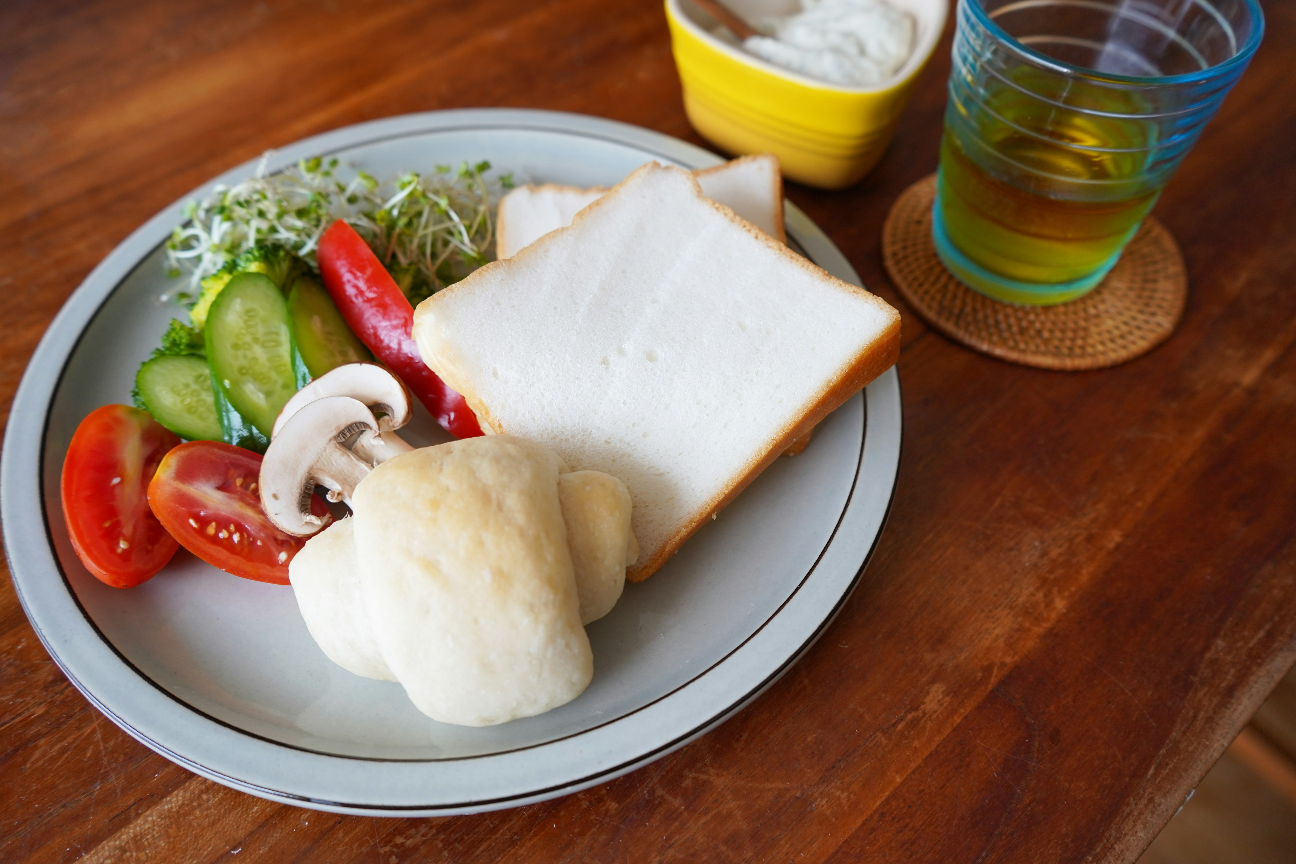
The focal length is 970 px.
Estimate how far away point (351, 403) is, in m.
0.24
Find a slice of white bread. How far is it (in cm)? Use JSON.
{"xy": [658, 350], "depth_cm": 25.2}
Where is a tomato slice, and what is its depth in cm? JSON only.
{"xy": [223, 511], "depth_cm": 23.5}
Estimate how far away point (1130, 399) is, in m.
0.29
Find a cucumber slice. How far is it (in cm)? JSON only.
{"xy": [251, 349], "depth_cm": 26.0}
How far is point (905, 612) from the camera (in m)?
0.24
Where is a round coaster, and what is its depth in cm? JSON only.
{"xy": [1041, 327], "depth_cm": 30.2}
